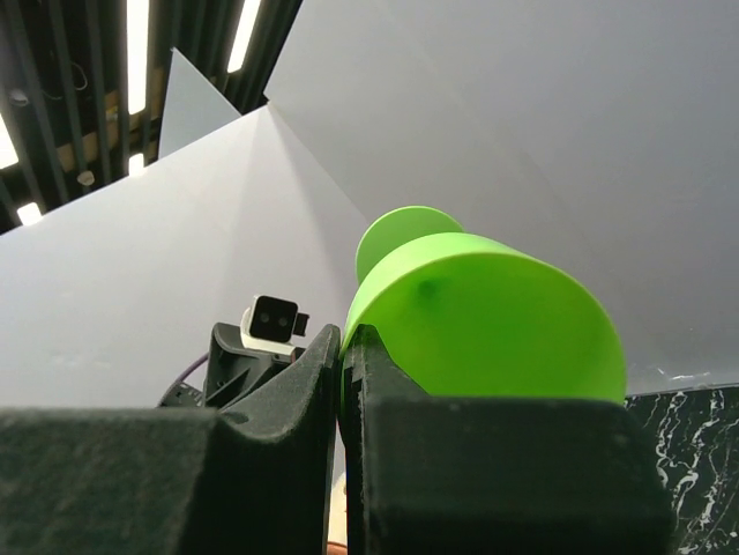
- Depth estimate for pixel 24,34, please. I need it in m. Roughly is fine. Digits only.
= 1.82
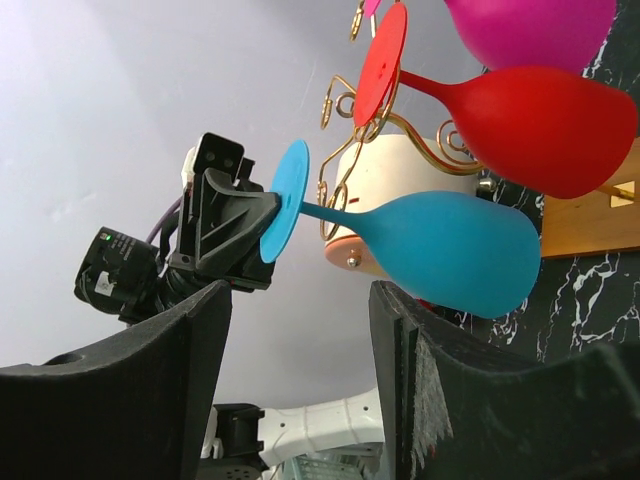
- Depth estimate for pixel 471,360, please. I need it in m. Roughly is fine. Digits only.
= 0.07
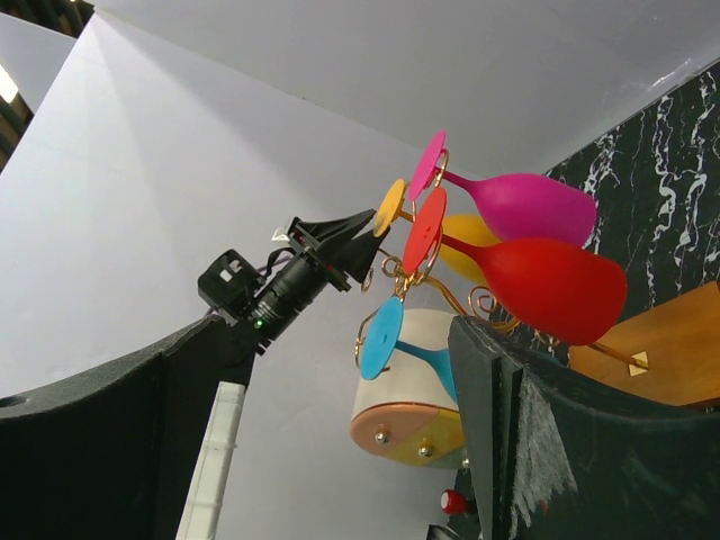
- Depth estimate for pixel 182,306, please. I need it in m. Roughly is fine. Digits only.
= 0.79
